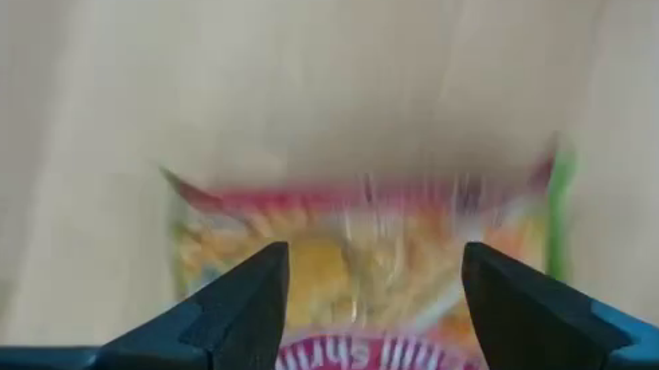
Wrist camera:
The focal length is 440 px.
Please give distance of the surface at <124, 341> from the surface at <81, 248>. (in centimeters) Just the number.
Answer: 12.3
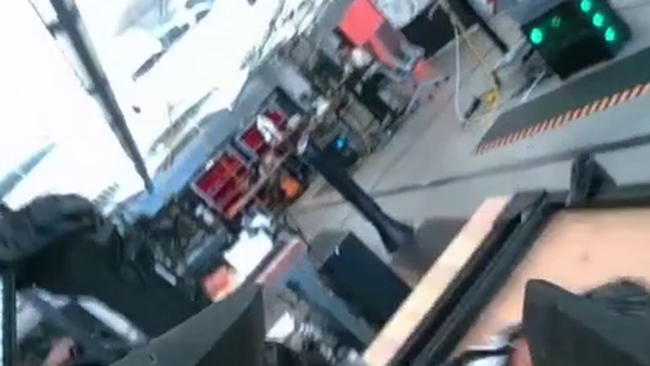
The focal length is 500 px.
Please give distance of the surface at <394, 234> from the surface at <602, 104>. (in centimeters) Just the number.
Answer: 145.1
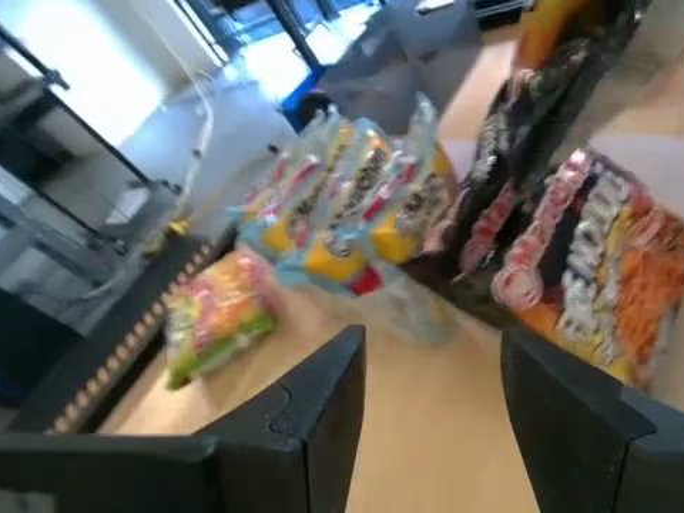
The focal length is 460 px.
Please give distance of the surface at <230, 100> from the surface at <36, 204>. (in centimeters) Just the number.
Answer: 170.5
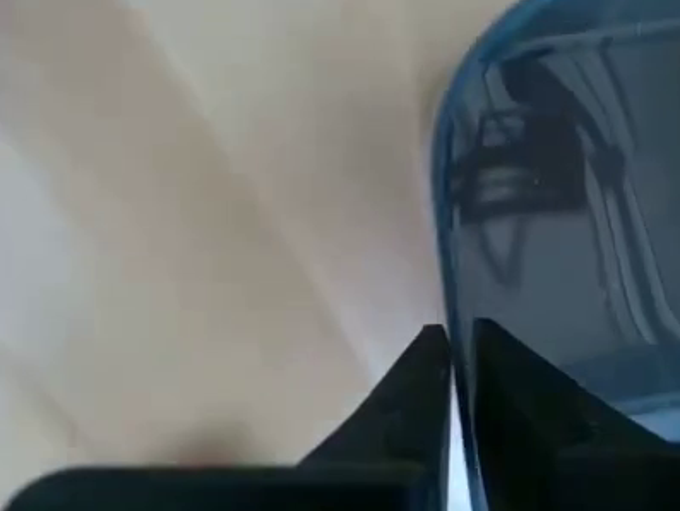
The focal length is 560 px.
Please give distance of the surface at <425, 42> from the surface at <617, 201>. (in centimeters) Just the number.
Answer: 7.0
